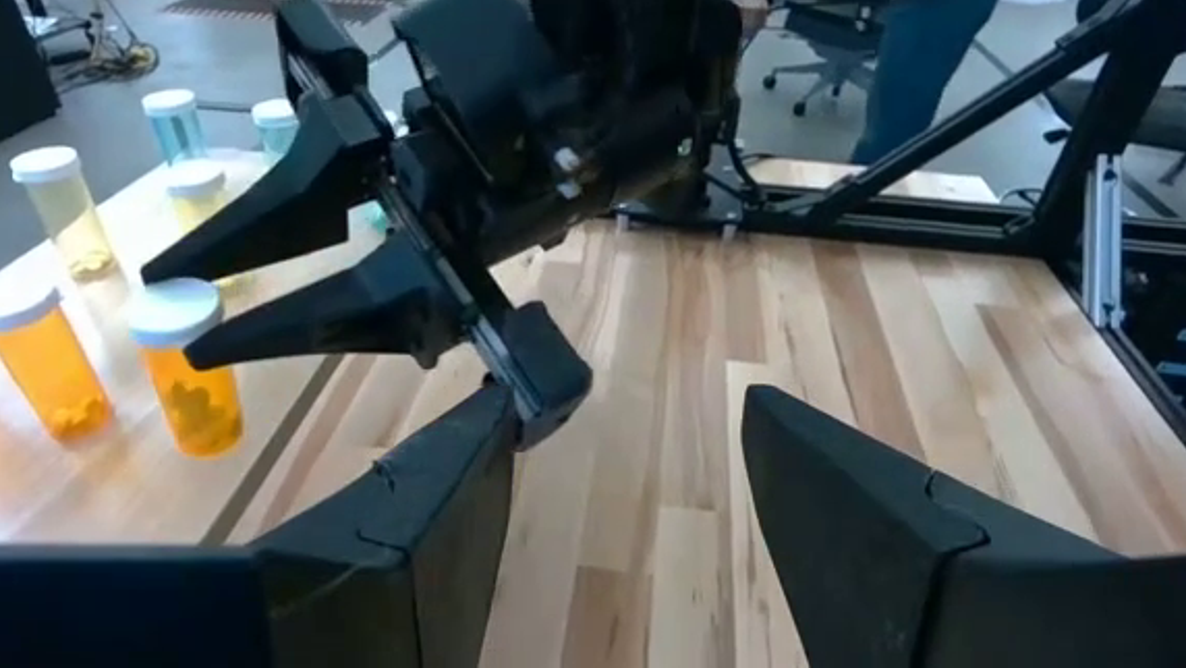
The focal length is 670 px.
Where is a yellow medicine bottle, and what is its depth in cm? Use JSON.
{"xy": [17, 314], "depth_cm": 22.2}
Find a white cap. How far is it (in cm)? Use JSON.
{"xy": [44, 167], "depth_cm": 30.7}
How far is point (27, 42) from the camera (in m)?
2.787
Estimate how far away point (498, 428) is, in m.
0.087
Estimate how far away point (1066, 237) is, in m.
0.618
